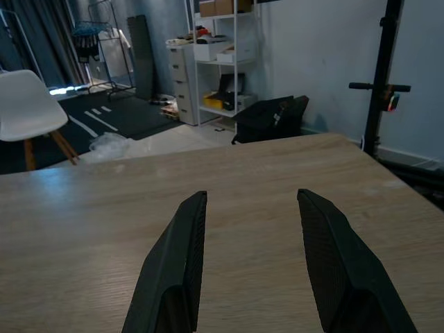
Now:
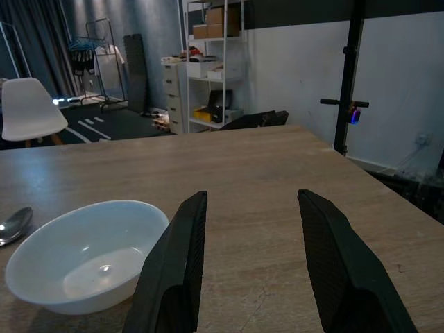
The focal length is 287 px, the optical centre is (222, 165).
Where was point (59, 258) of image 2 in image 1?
out of view
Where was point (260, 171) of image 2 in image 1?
[289, 234]
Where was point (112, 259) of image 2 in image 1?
out of view
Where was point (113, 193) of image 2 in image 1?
[50, 287]
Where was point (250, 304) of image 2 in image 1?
out of view
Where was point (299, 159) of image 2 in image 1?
[347, 203]
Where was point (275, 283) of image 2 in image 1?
out of view
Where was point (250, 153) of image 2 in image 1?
[270, 191]
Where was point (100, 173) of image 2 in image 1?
[48, 236]
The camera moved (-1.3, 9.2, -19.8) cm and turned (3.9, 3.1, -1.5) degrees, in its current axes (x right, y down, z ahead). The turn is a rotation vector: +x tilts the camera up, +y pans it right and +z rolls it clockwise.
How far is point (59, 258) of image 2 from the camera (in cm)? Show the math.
Same point in image 1: out of view, so can't triangulate
Depth by eye: about 28.6 cm
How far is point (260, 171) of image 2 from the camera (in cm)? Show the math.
Same point in image 1: (289, 234)
Lens distortion: small
Corrected for the turn = (289, 234) rotated by (-3.9, -3.1, 1.5) degrees = (272, 256)
Disparity in y = 256 - 171 = 85 px
Pixels from centre = 256 - 165 = 91 px
Depth = (focal length * move down - pixels from centre * move ahead) / disparity = (287 * 9.2 - 91 * (-19.8)) / 85 = (2640.4 - (-1801.8)) / 85 = 4442.2 / 85 = 52.3 cm
